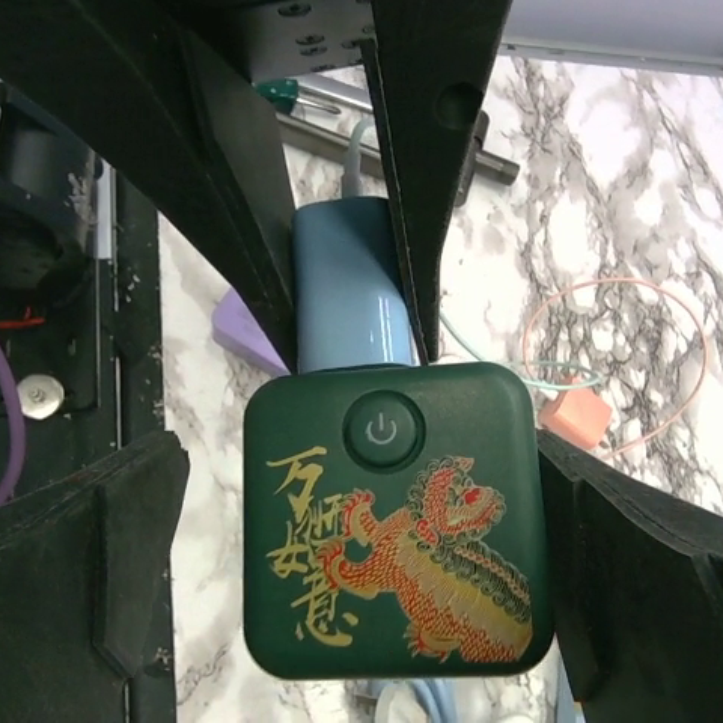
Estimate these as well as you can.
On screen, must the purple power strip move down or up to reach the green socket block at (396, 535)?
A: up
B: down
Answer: B
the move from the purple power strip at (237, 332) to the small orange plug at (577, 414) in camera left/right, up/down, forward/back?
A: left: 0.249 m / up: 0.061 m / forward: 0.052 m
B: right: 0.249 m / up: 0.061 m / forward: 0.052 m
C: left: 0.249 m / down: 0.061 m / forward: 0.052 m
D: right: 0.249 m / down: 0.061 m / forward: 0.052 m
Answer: D
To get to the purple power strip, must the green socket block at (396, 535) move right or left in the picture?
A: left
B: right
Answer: A
